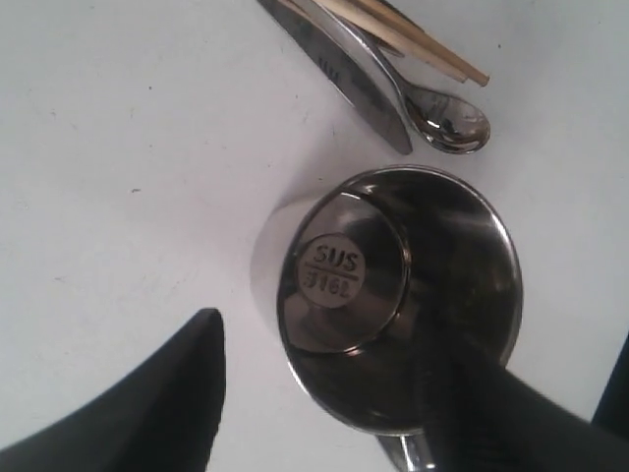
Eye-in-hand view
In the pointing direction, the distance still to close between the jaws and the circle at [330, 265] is 4.0 in.
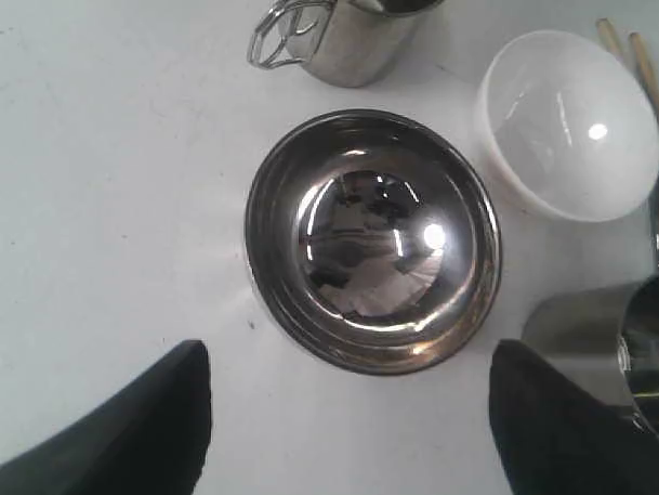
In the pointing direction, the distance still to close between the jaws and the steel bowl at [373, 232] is 6.2 in.
